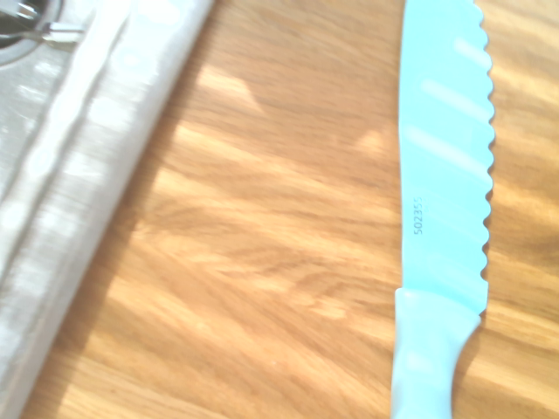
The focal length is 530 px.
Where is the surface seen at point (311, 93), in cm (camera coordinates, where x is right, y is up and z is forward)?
(1.3, 4.6, 21.8)

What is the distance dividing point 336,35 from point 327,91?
0.92 inches

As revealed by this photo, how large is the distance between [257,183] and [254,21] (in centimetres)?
6.8

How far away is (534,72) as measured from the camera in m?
0.22

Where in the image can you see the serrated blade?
[445,174]

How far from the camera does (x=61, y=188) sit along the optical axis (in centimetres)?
20.5

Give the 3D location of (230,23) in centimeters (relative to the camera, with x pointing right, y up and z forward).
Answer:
(-2.1, 7.5, 22.0)

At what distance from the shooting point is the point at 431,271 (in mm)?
209

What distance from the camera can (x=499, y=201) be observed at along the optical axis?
215 millimetres

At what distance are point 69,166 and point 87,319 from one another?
6.2 centimetres

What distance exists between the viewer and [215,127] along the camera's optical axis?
21.8 centimetres

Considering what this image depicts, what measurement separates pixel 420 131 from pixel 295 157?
0.05 metres

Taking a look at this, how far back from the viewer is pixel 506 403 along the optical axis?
0.694 feet

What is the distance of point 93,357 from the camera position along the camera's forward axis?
21.4 centimetres

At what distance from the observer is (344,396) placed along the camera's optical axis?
8.37 inches
